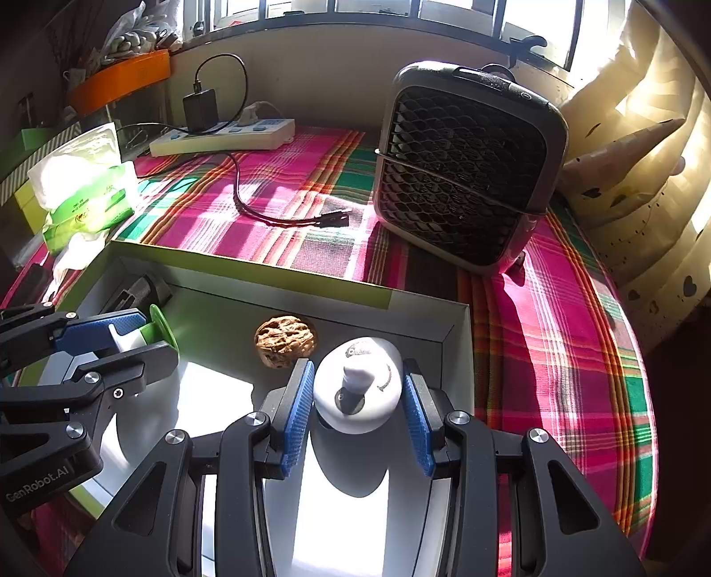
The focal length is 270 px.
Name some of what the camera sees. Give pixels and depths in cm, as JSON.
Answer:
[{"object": "brown walnut", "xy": [285, 341], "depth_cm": 11.7}, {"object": "white dome-shaped gadget", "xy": [358, 386], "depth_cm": 9.9}]

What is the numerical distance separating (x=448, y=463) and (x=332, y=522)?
0.07 m

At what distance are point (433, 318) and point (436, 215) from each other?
0.07 metres

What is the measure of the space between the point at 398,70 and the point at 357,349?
453mm

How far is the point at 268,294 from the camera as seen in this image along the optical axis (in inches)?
5.58

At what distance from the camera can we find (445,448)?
0.228 feet

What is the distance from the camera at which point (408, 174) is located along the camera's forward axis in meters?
0.16

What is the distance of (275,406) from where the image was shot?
0.09 m

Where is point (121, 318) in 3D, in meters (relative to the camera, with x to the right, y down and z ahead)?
(-0.124, 0.011, 0.107)

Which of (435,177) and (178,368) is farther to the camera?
(435,177)

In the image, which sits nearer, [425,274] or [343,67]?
[425,274]

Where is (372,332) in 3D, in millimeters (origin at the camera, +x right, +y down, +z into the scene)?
(11, 18, 146)

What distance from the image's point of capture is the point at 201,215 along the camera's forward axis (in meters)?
0.21

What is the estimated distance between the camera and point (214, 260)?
5.23 inches

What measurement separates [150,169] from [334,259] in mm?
351

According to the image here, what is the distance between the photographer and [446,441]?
0.238 ft

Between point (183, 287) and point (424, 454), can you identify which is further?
point (183, 287)

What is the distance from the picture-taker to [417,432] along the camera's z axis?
3.27 inches
